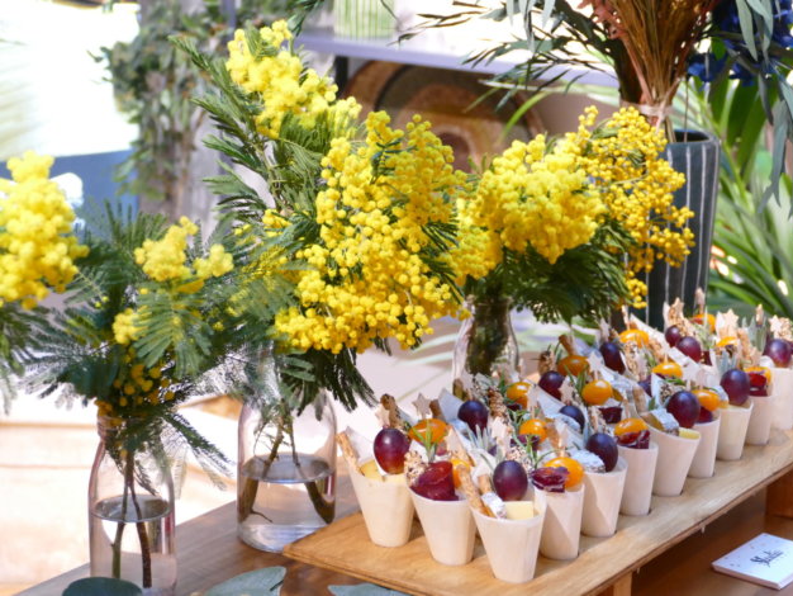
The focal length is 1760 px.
Query: Less than 2 m between the lens and the white paper cone cup @ (384, 509)?
[A] Yes
[B] No
Result: [A]
Query: Less than 3.1 m between the lens and the dark vase @ (703, 207)?
[A] No
[B] Yes
Result: [B]
Query: Less than 3 m between the lens and the tall glass vase @ (285, 467)?
[A] Yes
[B] No
Result: [A]
Query: Less than 1 m between the lens and the surface at (784, 353)?
[A] Yes
[B] No
Result: [B]
